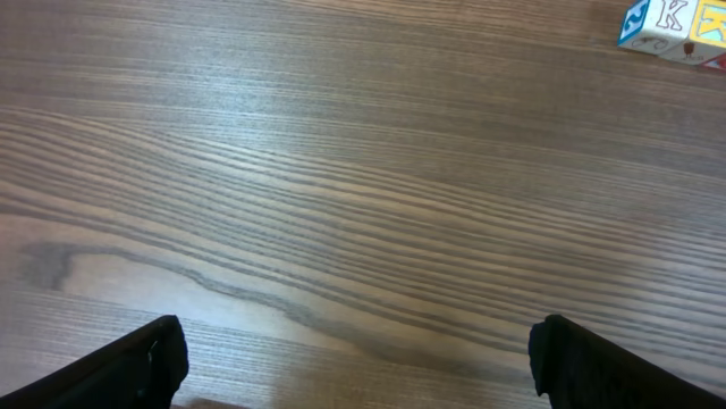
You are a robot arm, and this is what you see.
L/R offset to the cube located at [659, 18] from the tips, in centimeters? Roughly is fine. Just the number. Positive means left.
-20
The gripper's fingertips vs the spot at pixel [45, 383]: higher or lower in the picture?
higher
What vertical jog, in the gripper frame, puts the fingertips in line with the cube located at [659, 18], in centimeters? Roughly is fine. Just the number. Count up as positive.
8
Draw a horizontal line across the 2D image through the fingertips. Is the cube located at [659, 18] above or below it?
above
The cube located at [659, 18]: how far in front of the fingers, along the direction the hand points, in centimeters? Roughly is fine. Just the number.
21
